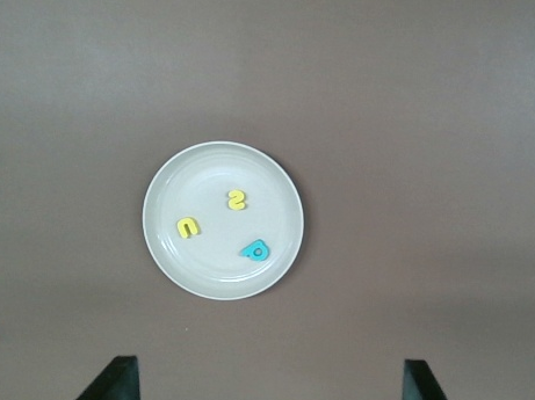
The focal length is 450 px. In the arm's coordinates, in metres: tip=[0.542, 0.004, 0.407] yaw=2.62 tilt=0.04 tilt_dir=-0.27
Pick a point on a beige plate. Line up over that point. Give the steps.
Beige plate: pixel (209, 173)
Spot straight below the gripper: (304, 214)
Offset right in the image ≈ -0.117 m
Offset up in the image ≈ 0.051 m
Image right, in the arm's axes = (cos(yaw), sin(yaw)) = (cos(2.62), sin(2.62)) = (-0.867, 0.498)
Image up, in the arm's axes = (-sin(yaw), cos(yaw)) = (-0.498, -0.867)
Move = offset right × image right + offset up × image up = -0.117 × (-0.867, 0.498) + 0.051 × (-0.498, -0.867) = (0.076, -0.102) m
New position = tip + move = (0.542, 0.004) + (0.076, -0.102) = (0.618, -0.098) m
Distance to move = √(0.076² + (-0.102)²) = 0.127 m
Already lined up (within 0.02 m)? 0.127 ≥ 0.02, so no
